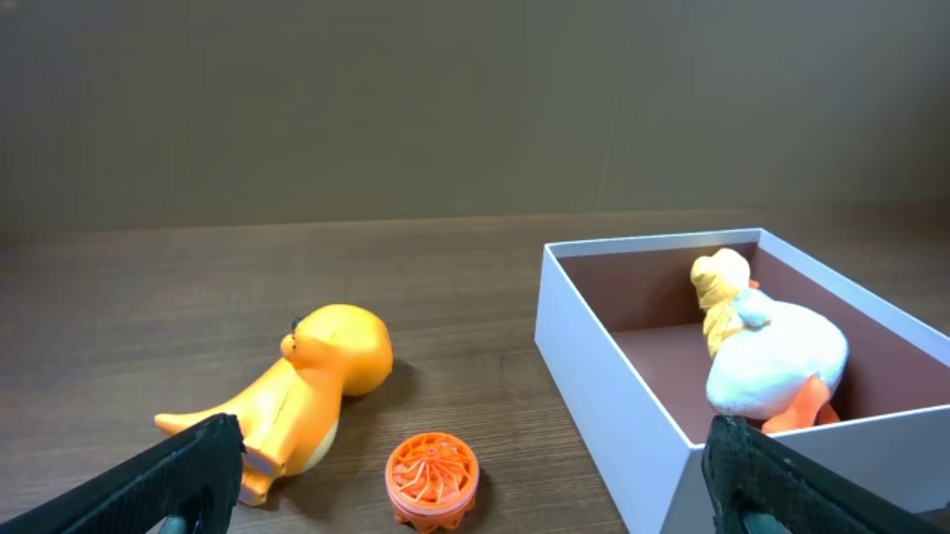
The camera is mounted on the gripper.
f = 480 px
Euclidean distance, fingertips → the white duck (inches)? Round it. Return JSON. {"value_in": 11}
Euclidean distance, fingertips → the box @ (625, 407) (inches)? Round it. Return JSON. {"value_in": 7}
